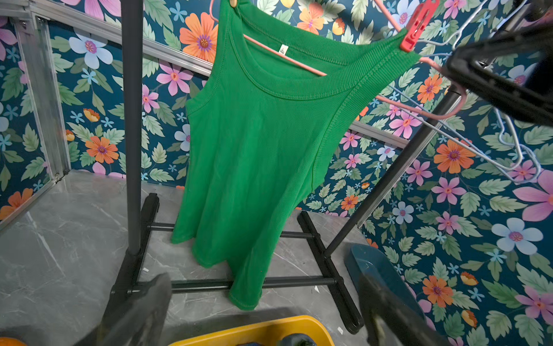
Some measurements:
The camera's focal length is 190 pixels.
- How far must the jaws travel forward to reach the level of the red clothespin at (421, 17)?
- About 6.3 inches.
- What's the lateral misalignment of the red clothespin at (421, 17) relative to the jaws?
- Right by 5.7 inches.
- To point my fingers straight at the red clothespin at (421, 17), up or down in my image?
- Up.
